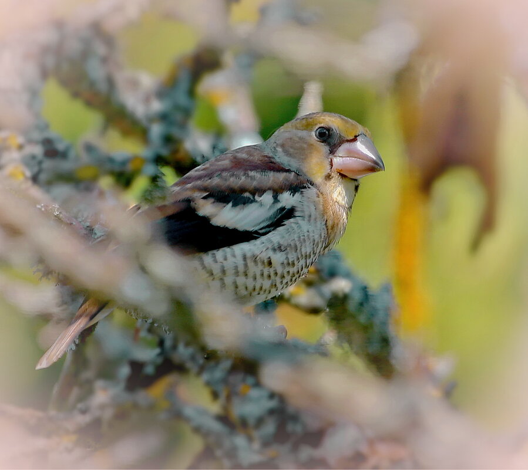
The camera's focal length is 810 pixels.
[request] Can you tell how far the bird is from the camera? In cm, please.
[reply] 32.8
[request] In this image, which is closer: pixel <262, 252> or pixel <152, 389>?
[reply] pixel <262, 252>
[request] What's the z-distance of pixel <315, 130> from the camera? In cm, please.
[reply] 35.4
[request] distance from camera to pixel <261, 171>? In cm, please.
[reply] 34.0
